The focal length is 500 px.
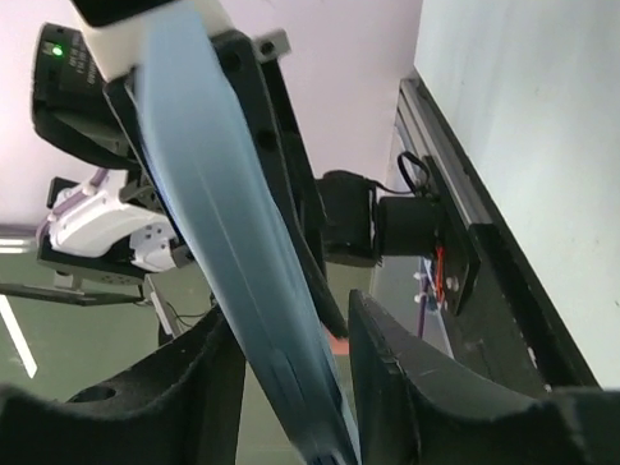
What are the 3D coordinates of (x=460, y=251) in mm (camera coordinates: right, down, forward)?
(134, 17, 447)

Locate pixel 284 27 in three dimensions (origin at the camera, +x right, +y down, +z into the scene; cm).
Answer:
(-3.5, -28.4, 69.3)

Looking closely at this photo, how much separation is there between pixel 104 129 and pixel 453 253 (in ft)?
1.063

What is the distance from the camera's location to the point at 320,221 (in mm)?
248

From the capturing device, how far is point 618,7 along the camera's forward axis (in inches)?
9.80

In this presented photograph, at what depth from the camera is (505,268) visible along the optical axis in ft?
1.280

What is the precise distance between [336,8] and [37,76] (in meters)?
0.508

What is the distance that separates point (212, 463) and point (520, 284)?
12.96 inches

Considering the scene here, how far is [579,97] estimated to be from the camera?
0.921ft

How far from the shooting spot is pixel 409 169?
66.7 centimetres

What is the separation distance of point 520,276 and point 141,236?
34.9cm

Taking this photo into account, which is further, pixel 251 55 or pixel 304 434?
pixel 251 55

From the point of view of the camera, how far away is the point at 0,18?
66.7cm

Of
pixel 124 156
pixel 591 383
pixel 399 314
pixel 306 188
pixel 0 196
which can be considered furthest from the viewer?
pixel 0 196

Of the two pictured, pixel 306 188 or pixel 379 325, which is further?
pixel 306 188

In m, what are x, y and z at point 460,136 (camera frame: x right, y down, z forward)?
(0.145, -0.093, 0.484)

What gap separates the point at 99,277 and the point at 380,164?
48.1 cm

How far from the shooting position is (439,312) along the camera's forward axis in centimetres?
52.5

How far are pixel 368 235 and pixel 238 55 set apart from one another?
1.034ft

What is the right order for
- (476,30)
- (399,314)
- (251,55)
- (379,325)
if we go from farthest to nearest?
(399,314), (476,30), (251,55), (379,325)

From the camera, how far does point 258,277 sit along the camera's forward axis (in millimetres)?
89

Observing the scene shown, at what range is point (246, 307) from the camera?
0.092 m

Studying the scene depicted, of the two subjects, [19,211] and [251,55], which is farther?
[19,211]
